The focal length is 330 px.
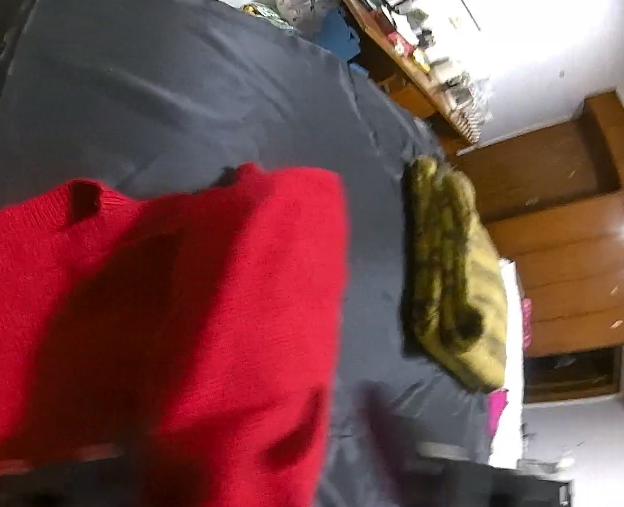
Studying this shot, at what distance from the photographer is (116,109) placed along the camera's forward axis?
0.124m

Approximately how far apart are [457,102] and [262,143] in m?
2.256

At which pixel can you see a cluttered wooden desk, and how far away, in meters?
(414, 54), 1.378 meters

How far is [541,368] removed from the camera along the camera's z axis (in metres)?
3.065

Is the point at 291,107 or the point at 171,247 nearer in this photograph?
the point at 171,247

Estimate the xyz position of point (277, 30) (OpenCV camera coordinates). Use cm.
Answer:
(-2.3, -20.6, 24.5)

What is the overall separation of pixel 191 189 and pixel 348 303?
0.135 meters

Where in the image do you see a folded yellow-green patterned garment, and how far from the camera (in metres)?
(451, 270), 0.299 metres

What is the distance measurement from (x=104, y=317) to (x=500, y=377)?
47.3cm

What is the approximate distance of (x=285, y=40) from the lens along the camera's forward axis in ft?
0.816

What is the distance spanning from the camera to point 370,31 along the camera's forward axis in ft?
3.442

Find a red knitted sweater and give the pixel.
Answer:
(150, 323)

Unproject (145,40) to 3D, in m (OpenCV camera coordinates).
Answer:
(-0.090, -0.131, 0.143)

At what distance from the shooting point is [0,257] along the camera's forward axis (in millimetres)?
76

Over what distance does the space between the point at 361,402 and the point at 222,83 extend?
0.788 ft

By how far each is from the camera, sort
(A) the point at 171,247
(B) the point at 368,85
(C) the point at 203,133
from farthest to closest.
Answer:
(B) the point at 368,85
(C) the point at 203,133
(A) the point at 171,247

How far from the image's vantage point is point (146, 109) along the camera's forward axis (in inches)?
5.39

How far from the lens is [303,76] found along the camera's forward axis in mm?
250

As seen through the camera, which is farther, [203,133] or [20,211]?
[203,133]

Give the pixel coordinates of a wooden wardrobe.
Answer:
[594,238]

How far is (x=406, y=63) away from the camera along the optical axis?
126.6cm

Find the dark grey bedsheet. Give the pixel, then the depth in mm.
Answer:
(182, 96), 155 mm
